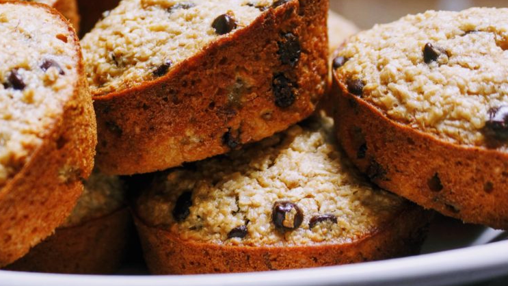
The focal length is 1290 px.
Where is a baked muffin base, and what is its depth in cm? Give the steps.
Position in the image: (279, 256)
Endpoints: (147, 256), (422, 240)
Apparent span = √((422 - 147)² + (256 - 240)²) = 275 px
True span ≈ 6.6 cm
Distance = focal length · true span / apparent span = 1290 · 6.6 / 275 = 31.0 cm
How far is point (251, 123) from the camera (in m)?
0.322
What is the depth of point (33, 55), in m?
0.303
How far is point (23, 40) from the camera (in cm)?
31.0
